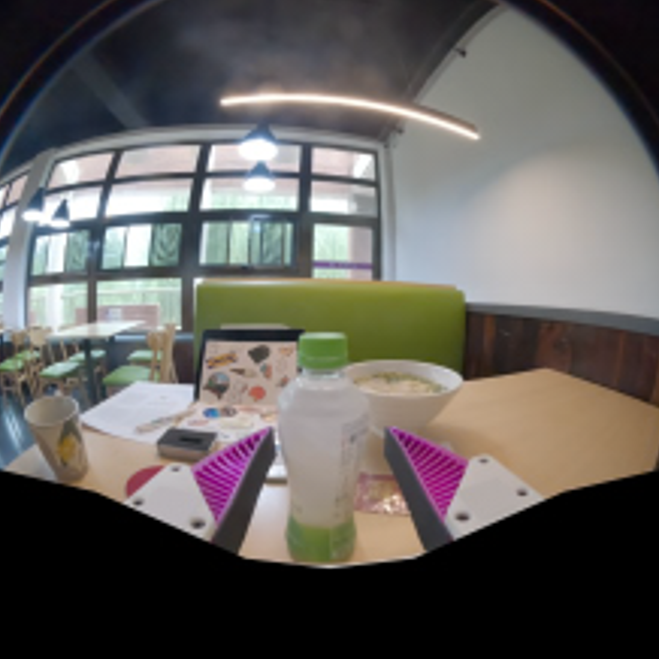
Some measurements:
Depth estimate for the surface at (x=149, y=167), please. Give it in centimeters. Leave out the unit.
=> 221.1
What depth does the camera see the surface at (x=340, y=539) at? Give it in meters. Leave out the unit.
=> 0.157
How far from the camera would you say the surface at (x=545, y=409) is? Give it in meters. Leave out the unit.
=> 0.397
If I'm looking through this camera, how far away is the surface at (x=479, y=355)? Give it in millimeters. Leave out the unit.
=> 1150
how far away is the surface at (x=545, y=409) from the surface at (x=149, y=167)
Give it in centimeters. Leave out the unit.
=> 393.0
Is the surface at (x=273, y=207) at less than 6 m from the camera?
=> Yes
